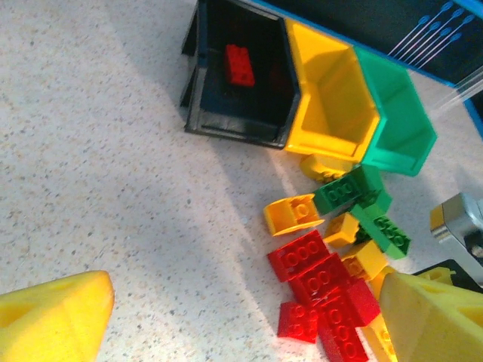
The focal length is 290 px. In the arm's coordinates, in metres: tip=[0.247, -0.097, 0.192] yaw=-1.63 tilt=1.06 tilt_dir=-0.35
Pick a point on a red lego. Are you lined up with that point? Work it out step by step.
Red lego: at (292, 259)
Where the gripper would land if lowered vertically: (145, 323)
Offset right in the image ≈ 0.133 m
Offset up in the image ≈ 0.064 m
Image right, in the arm's axes = (cos(yaw), sin(yaw)) = (cos(-1.63), sin(-1.63)) = (-0.059, -0.998)
Image up, in the arm's axes = (-sin(yaw), cos(yaw)) = (0.998, -0.059)
Move = offset right · image right + offset up · image up = 0.133 · (-0.059, -0.998) + 0.064 · (0.998, -0.059) = (0.056, -0.137) m
Goal = tip + move = (0.247, -0.097) + (0.056, -0.137) = (0.303, -0.234) m
Distance to move = √(0.056² + (-0.137)²) = 0.148 m
Lined up (within 0.02 m)? 0.148 ≥ 0.02, so no
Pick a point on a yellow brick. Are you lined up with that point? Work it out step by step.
Yellow brick: at (364, 260)
Where the gripper would land if lowered vertically: (145, 323)
Offset right in the image ≈ 0.220 m
Offset up in the image ≈ 0.069 m
Image right, in the arm's axes = (cos(yaw), sin(yaw)) = (cos(-1.63), sin(-1.63)) = (-0.059, -0.998)
Image up, in the arm's axes = (-sin(yaw), cos(yaw)) = (0.998, -0.059)
Move = offset right · image right + offset up · image up = 0.220 · (-0.059, -0.998) + 0.069 · (0.998, -0.059) = (0.056, -0.224) m
Goal = tip + move = (0.247, -0.097) + (0.056, -0.224) = (0.303, -0.321) m
Distance to move = √(0.056² + (-0.224)²) = 0.231 m
Lined up (within 0.02 m)? 0.231 ≥ 0.02, so no
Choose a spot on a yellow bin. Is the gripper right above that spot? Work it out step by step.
Yellow bin: at (336, 121)
Where the gripper would land if lowered vertically: (145, 323)
Offset right in the image ≈ 0.227 m
Offset up in the image ≈ 0.280 m
Image right, in the arm's axes = (cos(yaw), sin(yaw)) = (cos(-1.63), sin(-1.63)) = (-0.059, -0.998)
Image up, in the arm's axes = (-sin(yaw), cos(yaw)) = (0.998, -0.059)
Move = offset right · image right + offset up · image up = 0.227 · (-0.059, -0.998) + 0.280 · (0.998, -0.059) = (0.266, -0.243) m
Goal = tip + move = (0.247, -0.097) + (0.266, -0.243) = (0.513, -0.340) m
Distance to move = √(0.266² + (-0.243)²) = 0.360 m
Lined up (within 0.02 m)? 0.360 ≥ 0.02, so no
